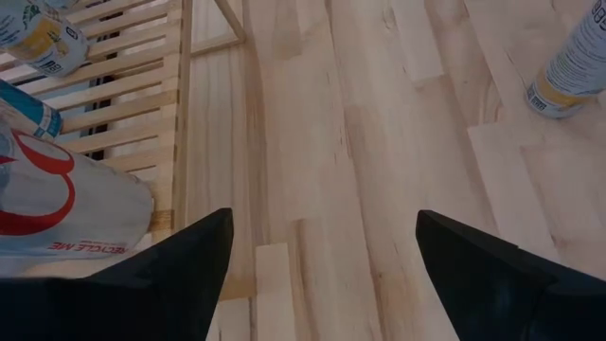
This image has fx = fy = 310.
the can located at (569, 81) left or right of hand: Right
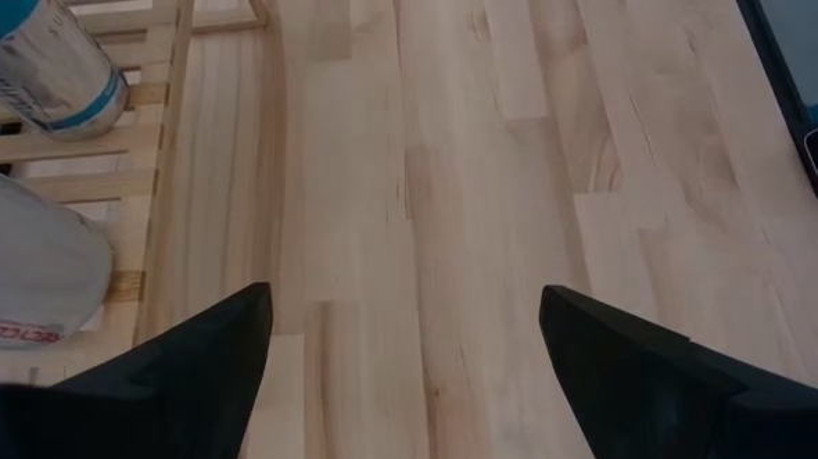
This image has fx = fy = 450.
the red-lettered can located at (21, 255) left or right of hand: Left
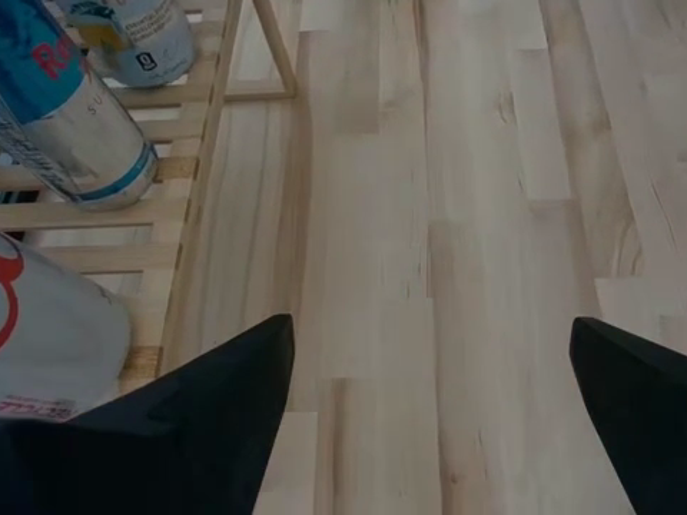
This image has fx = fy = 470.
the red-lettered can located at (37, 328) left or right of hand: Left
